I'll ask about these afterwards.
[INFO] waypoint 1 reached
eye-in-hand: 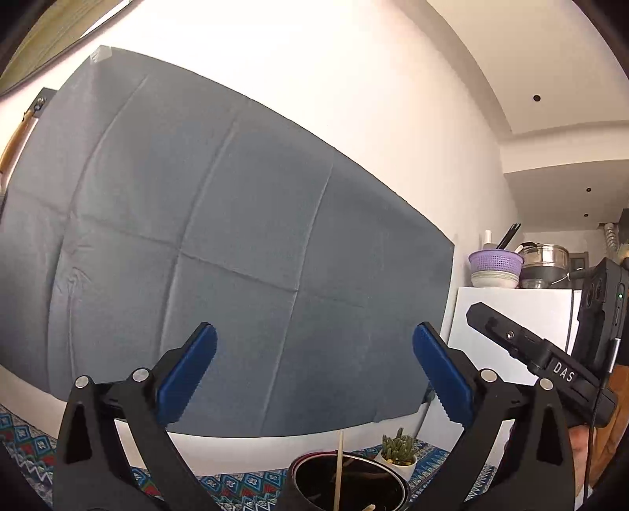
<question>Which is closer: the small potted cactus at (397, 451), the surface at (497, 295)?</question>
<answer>the small potted cactus at (397, 451)</answer>
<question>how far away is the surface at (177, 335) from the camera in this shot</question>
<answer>approx. 30.0 centimetres</answer>
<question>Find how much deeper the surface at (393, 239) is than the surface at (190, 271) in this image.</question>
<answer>approx. 25.2 centimetres</answer>
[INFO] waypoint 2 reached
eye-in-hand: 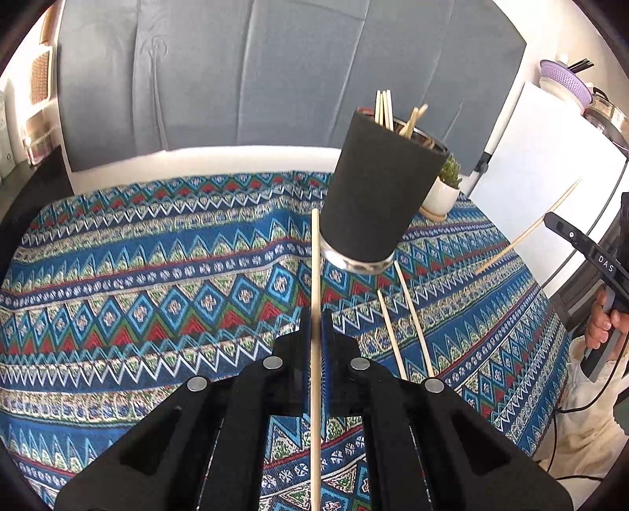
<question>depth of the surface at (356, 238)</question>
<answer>approx. 26.1 centimetres</answer>
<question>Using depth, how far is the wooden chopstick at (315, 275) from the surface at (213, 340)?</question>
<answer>approx. 11.6 centimetres</answer>
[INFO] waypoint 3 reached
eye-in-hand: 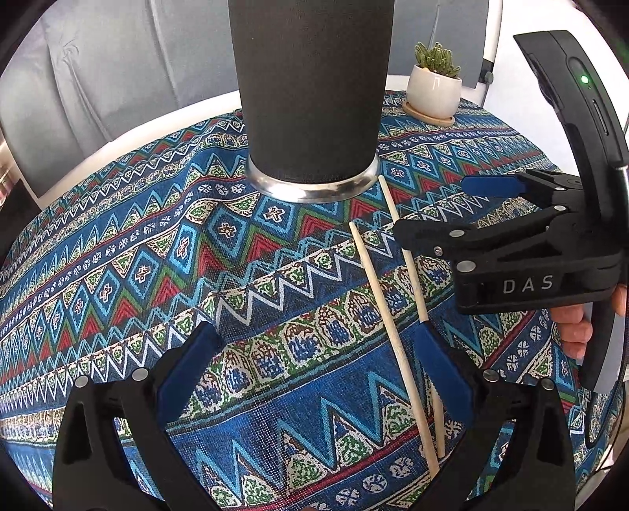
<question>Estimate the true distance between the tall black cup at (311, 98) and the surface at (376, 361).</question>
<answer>approx. 14.2 centimetres</answer>
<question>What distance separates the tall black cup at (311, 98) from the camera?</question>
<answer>approx. 11.4 centimetres</answer>
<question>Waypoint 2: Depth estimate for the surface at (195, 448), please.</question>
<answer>approx. 4.4 centimetres</answer>
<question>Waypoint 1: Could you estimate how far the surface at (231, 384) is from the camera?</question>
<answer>approx. 34.1 centimetres</answer>
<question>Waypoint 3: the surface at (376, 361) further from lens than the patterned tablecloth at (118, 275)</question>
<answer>no</answer>
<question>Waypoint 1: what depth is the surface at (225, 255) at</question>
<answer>approx. 34.7 centimetres</answer>
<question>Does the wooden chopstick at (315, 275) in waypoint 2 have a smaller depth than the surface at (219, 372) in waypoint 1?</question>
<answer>yes</answer>
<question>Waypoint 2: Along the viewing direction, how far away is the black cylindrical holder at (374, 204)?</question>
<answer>approx. 22.7 centimetres</answer>
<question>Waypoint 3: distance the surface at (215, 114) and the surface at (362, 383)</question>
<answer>approx. 43.6 centimetres</answer>
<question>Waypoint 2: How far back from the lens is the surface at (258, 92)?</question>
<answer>approx. 35.3 centimetres</answer>
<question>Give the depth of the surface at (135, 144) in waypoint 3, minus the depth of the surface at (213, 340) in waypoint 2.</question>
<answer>11.5 centimetres</answer>
